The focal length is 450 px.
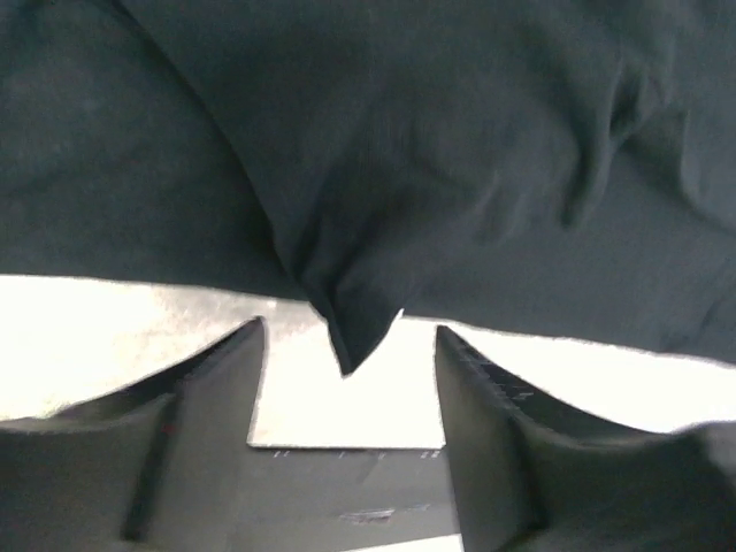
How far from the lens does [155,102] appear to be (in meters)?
0.152

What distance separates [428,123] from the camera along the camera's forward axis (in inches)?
7.70

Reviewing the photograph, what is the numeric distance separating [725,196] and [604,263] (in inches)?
3.92

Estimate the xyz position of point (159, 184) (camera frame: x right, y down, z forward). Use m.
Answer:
(-0.078, -0.036, 0.168)

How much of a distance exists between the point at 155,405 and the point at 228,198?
0.385 ft

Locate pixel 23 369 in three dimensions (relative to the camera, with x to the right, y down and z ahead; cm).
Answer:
(-14.8, 3.9, 19.2)

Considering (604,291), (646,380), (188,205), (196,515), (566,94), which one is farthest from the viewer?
(646,380)

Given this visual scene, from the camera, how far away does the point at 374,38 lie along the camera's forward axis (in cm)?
16.9

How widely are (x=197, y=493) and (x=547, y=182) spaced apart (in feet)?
0.713

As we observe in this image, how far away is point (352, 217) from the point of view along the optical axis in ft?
0.671

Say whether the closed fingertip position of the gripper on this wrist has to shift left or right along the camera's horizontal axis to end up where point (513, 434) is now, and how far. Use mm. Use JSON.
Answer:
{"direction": "right", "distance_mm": 28}

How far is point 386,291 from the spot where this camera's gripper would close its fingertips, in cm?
8.0

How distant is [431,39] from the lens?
177 millimetres

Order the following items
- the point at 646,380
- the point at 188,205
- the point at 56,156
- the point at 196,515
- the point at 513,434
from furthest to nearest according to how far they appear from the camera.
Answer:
the point at 646,380 → the point at 188,205 → the point at 56,156 → the point at 196,515 → the point at 513,434

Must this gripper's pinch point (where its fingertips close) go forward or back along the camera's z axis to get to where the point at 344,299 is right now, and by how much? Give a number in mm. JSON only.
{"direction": "forward", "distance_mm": 67}

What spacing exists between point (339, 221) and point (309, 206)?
0.016 m

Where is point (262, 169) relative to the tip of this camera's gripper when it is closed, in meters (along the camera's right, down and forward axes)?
(-0.035, -0.061, 0.027)

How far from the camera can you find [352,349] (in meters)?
0.230

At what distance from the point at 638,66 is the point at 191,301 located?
0.232m

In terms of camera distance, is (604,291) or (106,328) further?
(604,291)

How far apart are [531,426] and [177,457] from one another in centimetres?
6.1

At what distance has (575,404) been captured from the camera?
39.1 cm

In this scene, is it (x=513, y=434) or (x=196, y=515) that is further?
(x=196, y=515)

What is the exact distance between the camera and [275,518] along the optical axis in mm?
314

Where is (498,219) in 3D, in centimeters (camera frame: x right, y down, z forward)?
(7.1, -3.2, 24.0)

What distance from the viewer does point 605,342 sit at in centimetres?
34.7

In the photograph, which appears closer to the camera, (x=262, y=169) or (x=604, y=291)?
(x=262, y=169)
